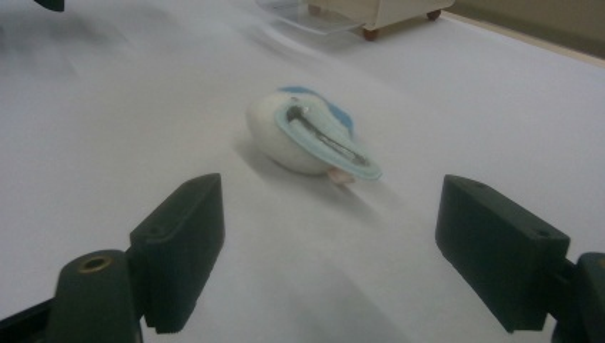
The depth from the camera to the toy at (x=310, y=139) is 166mm.
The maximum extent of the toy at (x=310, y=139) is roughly 66mm.
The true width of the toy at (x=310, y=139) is 43mm.
